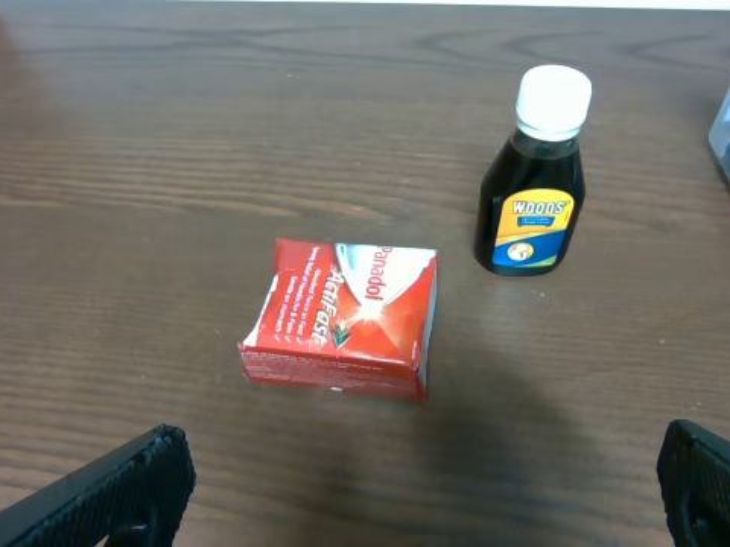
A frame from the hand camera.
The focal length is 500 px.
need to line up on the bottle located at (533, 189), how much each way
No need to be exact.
Right: 2 inches, then up: 0 inches
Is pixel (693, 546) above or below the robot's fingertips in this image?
Below
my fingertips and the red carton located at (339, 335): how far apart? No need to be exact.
Roughly 5 inches
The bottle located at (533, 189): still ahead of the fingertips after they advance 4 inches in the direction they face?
Yes
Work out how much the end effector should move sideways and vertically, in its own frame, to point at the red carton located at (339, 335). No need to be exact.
Left: 1 inch, then down: 2 inches
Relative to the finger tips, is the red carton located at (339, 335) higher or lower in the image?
Higher
